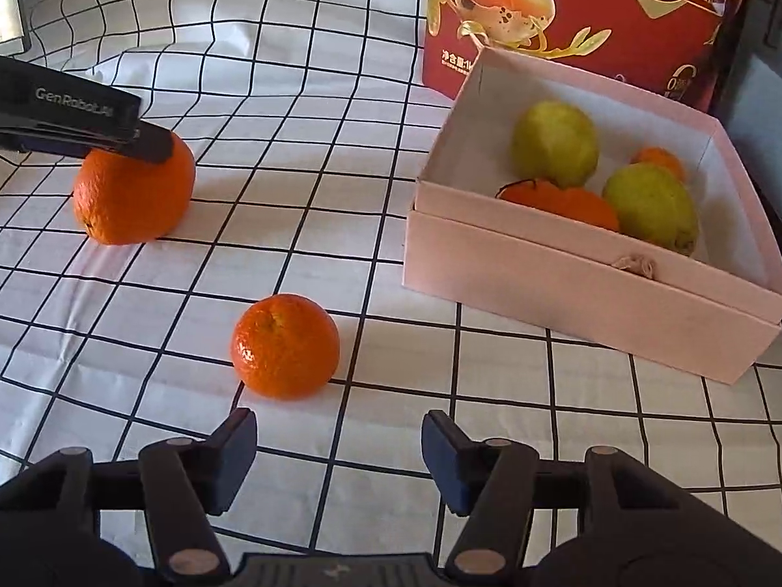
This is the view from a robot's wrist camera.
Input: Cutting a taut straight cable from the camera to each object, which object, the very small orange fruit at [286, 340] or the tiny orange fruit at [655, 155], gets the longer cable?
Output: The tiny orange fruit
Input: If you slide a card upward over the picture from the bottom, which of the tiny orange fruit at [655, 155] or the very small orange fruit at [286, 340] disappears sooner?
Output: The very small orange fruit
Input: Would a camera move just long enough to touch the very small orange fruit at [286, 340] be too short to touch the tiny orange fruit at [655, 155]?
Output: Yes
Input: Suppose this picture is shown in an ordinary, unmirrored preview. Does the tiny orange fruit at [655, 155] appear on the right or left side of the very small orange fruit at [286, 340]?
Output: Right
